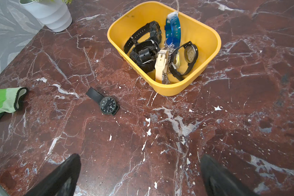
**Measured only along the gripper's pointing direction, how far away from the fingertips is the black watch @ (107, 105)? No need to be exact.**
7 inches.

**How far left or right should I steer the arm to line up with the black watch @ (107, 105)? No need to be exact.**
Left 3 inches.

